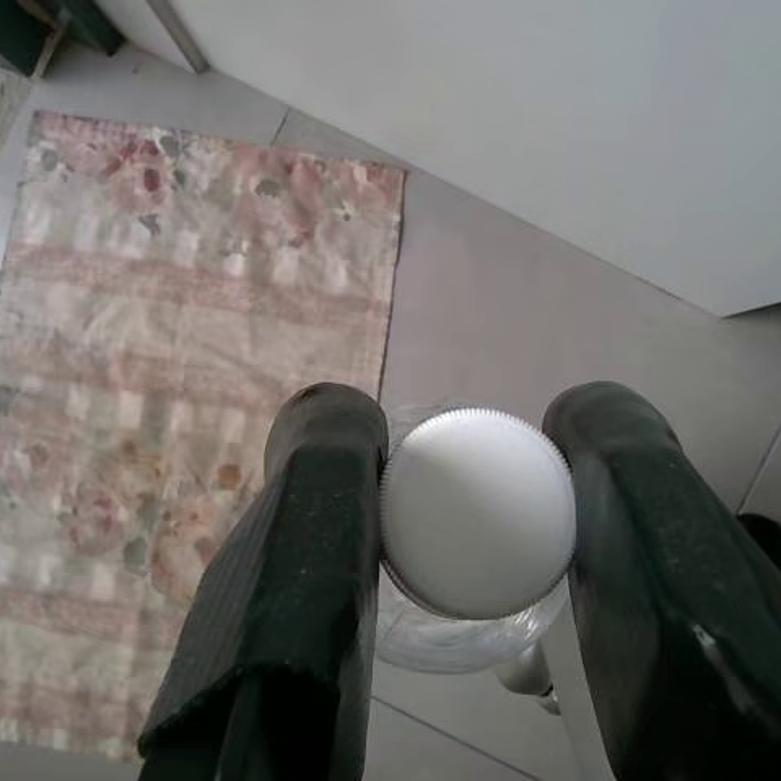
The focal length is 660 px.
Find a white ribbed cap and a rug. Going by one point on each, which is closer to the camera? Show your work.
White ribbed cap: at (477, 492), depth ≈ 8.2 cm
Rug: at (192, 277), depth ≈ 66.3 cm
Depths: 8.2 < 66.3
Answer: white ribbed cap
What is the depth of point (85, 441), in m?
0.663
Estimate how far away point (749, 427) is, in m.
0.660
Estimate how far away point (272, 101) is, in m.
0.662
